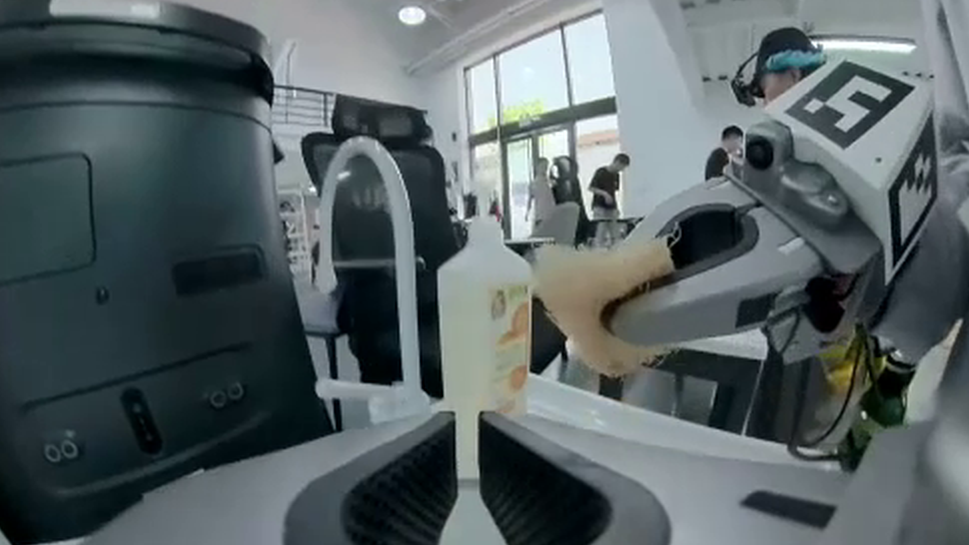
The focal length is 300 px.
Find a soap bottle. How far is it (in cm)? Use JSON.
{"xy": [484, 286], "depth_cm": 29.2}
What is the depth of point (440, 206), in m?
1.069
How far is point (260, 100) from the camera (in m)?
0.380
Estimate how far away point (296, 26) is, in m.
4.201
